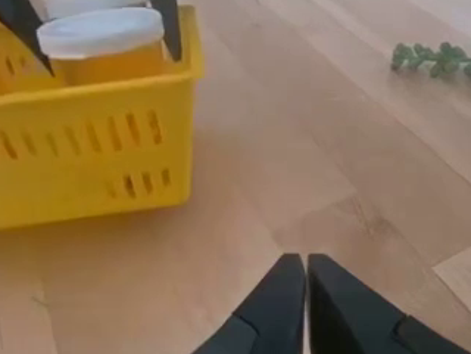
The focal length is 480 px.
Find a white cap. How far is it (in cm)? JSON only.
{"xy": [97, 33], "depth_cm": 18.3}
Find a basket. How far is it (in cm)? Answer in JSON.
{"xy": [39, 155], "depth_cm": 17.1}
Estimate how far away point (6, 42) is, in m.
0.236
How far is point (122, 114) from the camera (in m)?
0.166
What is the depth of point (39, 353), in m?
0.175
